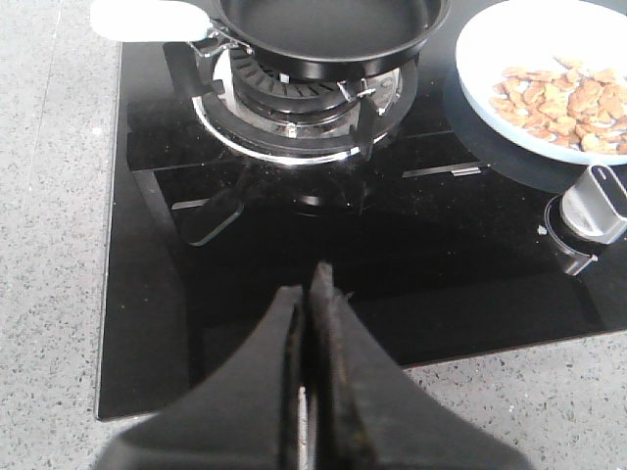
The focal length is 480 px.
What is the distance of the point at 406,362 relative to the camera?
0.276 metres

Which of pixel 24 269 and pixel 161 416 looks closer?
pixel 161 416

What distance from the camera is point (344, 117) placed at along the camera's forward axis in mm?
364

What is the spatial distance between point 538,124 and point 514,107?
0.078 ft

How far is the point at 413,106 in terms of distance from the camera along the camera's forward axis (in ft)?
1.285

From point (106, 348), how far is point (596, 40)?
458mm

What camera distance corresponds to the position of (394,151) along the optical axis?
36.3 cm

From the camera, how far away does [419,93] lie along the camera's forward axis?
400mm

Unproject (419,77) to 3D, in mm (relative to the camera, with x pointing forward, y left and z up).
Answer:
(412, -90, 116)

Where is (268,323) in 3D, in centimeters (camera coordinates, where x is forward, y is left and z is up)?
(9.9, 0.9, -2.3)

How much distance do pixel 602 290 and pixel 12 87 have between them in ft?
1.533

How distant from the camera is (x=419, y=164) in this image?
1.172ft

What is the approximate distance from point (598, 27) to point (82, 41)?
0.461 metres

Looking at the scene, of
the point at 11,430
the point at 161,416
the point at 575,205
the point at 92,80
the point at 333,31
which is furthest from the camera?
the point at 92,80

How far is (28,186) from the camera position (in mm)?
345

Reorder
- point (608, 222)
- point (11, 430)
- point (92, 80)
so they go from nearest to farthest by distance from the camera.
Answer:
1. point (11, 430)
2. point (608, 222)
3. point (92, 80)

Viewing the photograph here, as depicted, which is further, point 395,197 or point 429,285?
point 395,197

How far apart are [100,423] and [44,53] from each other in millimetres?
329

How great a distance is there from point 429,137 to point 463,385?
185mm

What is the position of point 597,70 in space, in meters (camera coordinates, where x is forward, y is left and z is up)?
(0.407, -0.238, 0.121)

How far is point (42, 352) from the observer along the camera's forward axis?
0.917 ft

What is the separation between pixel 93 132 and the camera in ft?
1.232
